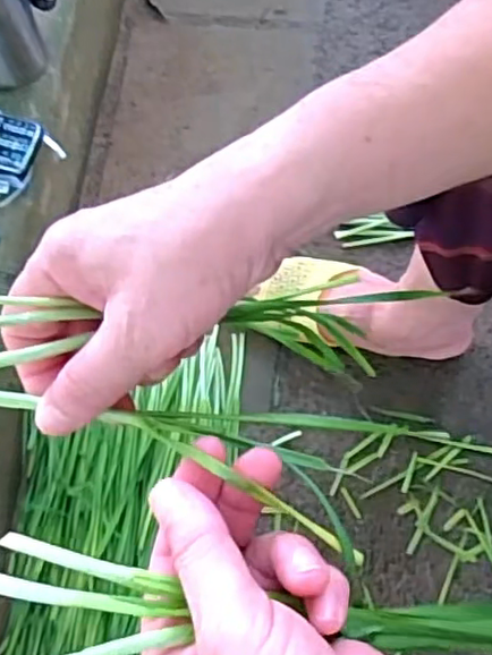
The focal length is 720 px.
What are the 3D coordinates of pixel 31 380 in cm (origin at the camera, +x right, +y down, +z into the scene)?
(-8.8, 2.2, 30.5)

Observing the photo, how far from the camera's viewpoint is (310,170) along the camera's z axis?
25.9 centimetres

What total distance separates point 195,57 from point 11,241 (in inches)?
14.19

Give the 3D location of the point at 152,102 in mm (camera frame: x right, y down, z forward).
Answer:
(-112, -275, 899)

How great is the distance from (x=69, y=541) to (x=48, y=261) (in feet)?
1.638

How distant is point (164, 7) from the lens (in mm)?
936

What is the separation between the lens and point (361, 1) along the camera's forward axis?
0.919 m

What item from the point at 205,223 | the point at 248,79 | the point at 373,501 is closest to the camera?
the point at 205,223

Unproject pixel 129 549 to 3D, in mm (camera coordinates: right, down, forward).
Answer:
(-111, 215, 702)

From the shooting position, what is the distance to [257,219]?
0.260 metres

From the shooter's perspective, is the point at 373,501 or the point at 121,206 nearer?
the point at 121,206

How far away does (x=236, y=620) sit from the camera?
0.727 ft

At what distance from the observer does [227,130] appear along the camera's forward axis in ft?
2.929

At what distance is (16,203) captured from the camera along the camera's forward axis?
0.727 metres

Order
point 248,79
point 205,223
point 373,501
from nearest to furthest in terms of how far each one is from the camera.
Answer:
point 205,223 < point 373,501 < point 248,79

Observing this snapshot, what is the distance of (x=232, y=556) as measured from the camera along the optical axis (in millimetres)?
241

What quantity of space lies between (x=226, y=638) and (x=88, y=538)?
20.55 inches

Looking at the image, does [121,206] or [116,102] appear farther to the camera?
[116,102]

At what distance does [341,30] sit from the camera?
90.6cm

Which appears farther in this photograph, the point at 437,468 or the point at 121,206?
the point at 437,468

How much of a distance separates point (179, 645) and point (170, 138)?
2.412 feet

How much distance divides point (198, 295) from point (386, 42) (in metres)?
0.755

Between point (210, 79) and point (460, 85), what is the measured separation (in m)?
0.687
